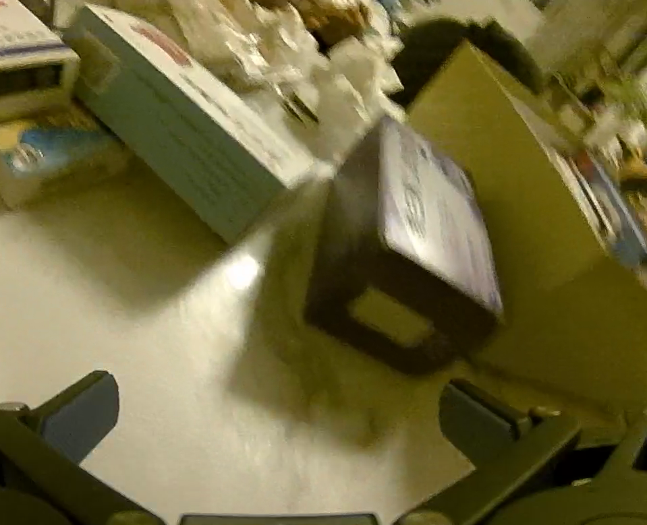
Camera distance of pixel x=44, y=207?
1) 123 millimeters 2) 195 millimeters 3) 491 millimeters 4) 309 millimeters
2

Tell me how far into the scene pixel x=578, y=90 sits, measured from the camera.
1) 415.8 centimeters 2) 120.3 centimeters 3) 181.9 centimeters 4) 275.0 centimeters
1

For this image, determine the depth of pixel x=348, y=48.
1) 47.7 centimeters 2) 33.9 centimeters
1

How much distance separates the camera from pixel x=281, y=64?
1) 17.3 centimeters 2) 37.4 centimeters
2

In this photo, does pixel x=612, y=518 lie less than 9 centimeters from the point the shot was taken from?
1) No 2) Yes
2

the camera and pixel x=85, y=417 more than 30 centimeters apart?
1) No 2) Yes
1

